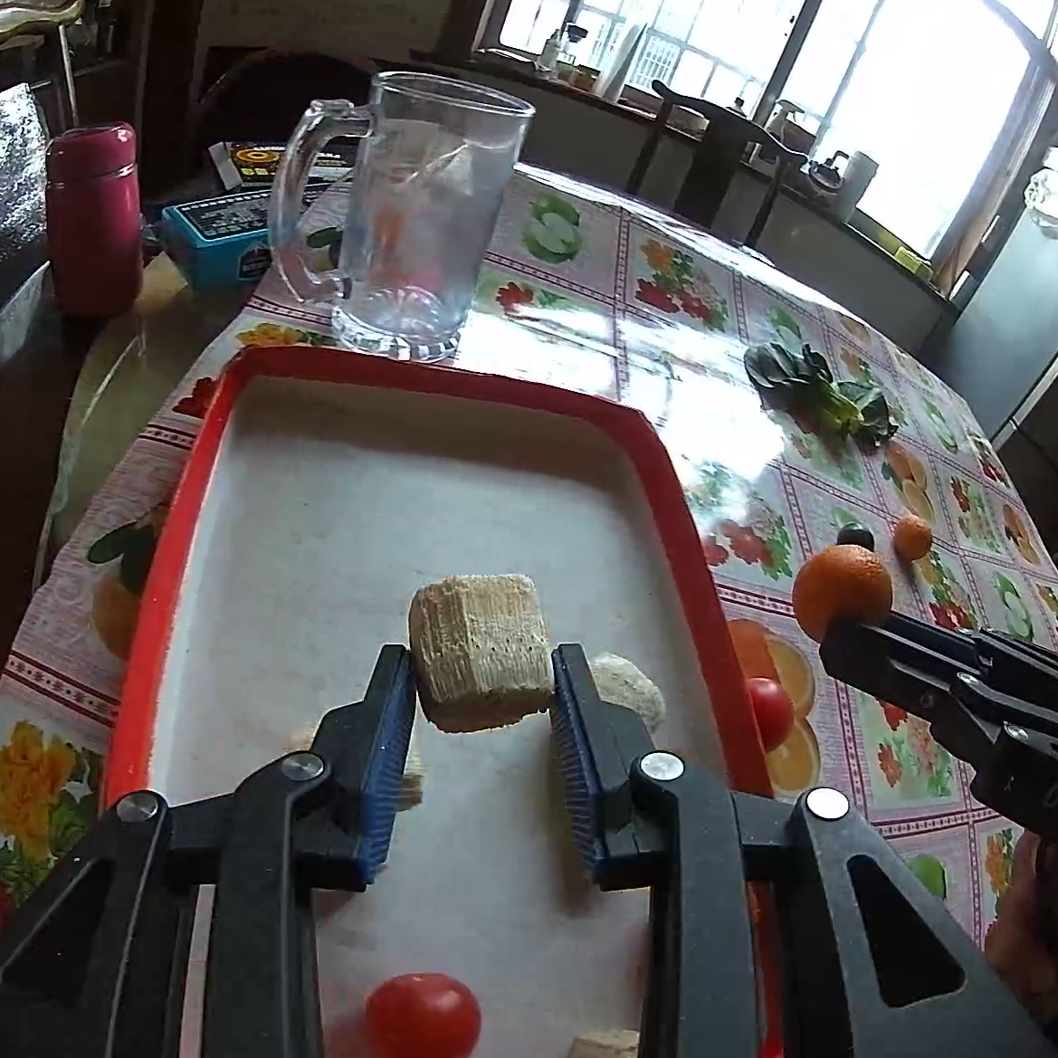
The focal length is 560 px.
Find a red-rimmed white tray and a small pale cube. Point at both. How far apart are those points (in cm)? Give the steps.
Red-rimmed white tray: at (343, 481), depth ≈ 23.4 cm
Small pale cube: at (479, 632), depth ≈ 11.2 cm
Gap across the image ≈ 7.0 cm
Depth gap = 23.4 - 11.2 = 12.2 cm
Total distance = √(gap across the image² + depth gap²) = √(7.0² + 12.2²) = 14.1 cm
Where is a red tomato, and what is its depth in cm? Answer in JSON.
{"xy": [770, 700], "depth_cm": 19.3}
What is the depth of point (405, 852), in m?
0.149
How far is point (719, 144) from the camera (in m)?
1.145
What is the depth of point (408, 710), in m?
0.107
